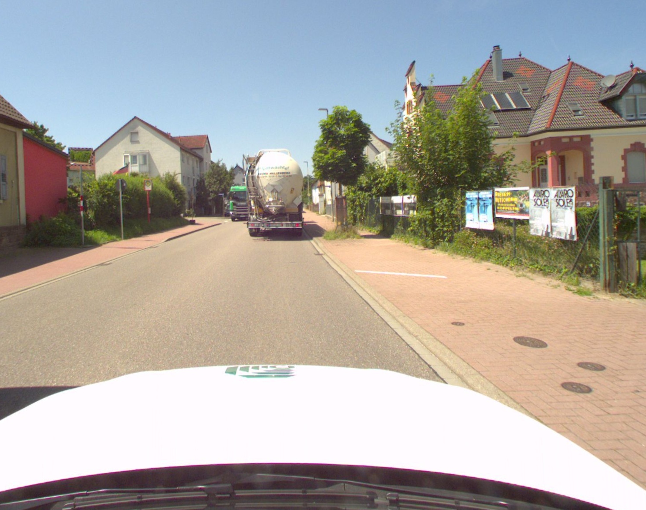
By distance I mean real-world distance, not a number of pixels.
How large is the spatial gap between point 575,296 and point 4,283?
278 inches

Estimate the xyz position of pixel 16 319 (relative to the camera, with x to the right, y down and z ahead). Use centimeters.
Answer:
(-271, 58, 349)

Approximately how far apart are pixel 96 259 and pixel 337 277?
26.9 feet

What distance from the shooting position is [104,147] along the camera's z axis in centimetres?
4702

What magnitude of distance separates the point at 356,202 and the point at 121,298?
52.2ft

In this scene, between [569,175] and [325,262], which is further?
[569,175]

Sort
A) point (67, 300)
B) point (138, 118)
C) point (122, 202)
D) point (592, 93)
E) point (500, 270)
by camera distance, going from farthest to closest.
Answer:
point (138, 118)
point (592, 93)
point (122, 202)
point (500, 270)
point (67, 300)

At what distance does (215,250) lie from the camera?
1439cm

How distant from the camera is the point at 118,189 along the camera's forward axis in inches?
717

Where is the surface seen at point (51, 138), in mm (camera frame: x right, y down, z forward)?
(-33095, -13778, 46410)

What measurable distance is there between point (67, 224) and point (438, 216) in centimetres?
1410

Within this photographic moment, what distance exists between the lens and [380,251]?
13025 mm

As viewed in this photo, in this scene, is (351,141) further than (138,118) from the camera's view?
No

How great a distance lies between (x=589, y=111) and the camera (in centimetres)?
3051

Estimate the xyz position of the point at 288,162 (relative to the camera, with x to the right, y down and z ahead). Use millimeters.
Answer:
(-1493, -3797, 17525)

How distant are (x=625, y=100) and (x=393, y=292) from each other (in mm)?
30896

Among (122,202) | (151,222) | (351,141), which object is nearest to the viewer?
(351,141)

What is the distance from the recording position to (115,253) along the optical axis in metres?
14.3

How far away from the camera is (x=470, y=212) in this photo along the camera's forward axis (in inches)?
434

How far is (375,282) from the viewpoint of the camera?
8.42m

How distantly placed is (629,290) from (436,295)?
2.61 metres

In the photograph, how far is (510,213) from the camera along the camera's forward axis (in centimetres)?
933

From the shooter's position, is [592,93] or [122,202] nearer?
[122,202]
